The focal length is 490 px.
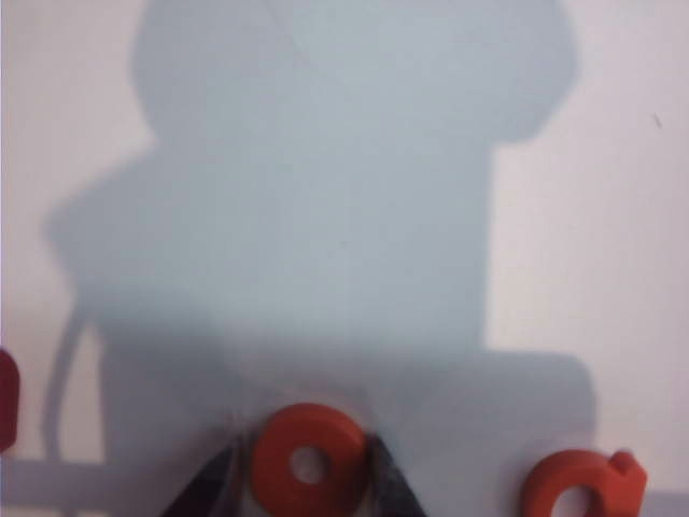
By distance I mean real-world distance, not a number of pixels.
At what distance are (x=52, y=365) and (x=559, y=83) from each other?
114 mm

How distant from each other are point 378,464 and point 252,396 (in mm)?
29

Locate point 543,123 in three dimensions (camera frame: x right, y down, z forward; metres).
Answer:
(0.035, -0.024, 0.089)

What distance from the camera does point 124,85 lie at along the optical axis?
9.3 centimetres

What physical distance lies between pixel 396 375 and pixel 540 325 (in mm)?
29

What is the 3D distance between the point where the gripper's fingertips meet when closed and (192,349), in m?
0.030

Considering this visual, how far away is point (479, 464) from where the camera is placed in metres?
0.099

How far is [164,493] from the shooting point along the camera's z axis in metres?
0.105

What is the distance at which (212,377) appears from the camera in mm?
100

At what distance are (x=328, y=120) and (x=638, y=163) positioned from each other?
0.186 ft

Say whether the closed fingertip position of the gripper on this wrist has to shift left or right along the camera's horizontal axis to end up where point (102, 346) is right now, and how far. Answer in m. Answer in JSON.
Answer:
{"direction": "left", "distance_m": 0.042}

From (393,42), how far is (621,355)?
0.072 meters

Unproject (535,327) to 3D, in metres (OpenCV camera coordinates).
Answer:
(0.035, 0.014, 0.094)

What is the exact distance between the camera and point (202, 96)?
0.092 meters

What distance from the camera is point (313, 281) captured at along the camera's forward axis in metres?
0.096

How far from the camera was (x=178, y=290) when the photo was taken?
0.098 meters

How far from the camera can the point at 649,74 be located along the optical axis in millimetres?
86

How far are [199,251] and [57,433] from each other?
5.1 centimetres

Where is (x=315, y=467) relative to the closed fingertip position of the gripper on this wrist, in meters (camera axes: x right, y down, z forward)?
(0.002, 0.005, 0.002)

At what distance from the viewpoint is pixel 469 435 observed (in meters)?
0.098

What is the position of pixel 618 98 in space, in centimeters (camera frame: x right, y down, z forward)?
(4.7, -2.8, 8.7)
